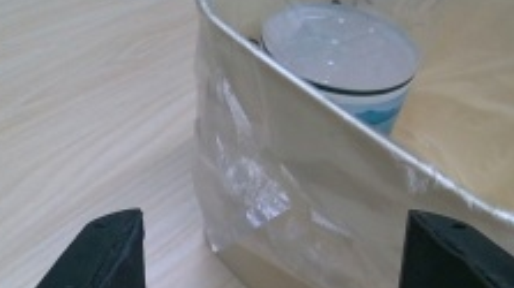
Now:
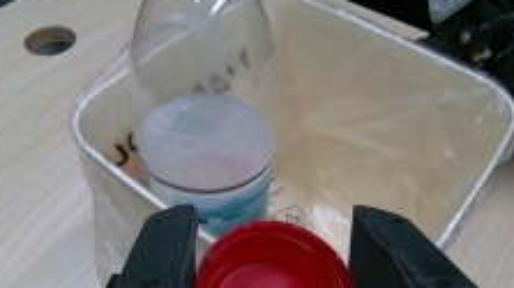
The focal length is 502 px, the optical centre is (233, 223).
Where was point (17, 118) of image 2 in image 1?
[94, 50]
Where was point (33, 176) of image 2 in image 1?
[106, 106]
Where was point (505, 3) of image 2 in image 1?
out of view
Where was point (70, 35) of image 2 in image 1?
out of view
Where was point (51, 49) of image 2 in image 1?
out of view
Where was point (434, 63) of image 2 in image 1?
out of view
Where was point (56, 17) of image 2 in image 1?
out of view
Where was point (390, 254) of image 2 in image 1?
on the gripper
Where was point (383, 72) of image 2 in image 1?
out of view
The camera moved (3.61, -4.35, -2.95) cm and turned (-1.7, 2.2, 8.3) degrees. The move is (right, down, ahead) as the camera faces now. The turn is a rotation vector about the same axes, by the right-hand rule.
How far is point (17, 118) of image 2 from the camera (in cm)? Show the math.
Match in image 1: (94, 50)
Lens distortion: small
Corrected for the turn = (94, 50) rotated by (1.7, -2.2, -8.3) degrees = (46, 55)
Shift in y = 55 − 118 = -63 px
Pixels from centre = 55 − 223 = -168 px
Depth = (focal length × move down − pixels from centre × move ahead) / shift = (502 × (-4.35) − (-168) × (-2.95)) / (-63) = (-2183.7 − 495.6) / (-63) = -2679.3 / (-63) = 42.5 cm
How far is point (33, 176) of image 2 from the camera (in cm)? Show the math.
Match in image 1: (106, 106)
Lens distortion: small
Corrected for the turn = (106, 106) rotated by (1.7, -2.2, -8.3) degrees = (67, 110)
Shift in y = 110 − 176 = -66 px
Pixels from centre = 110 − 223 = -113 px
Depth = (focal length × move down − pixels from centre × move ahead) / shift = (502 × (-4.35) − (-113) × (-2.95)) / (-66) = (-2183.7 − 333.35) / (-66) = -2517.05 / (-66) = 38.1 cm
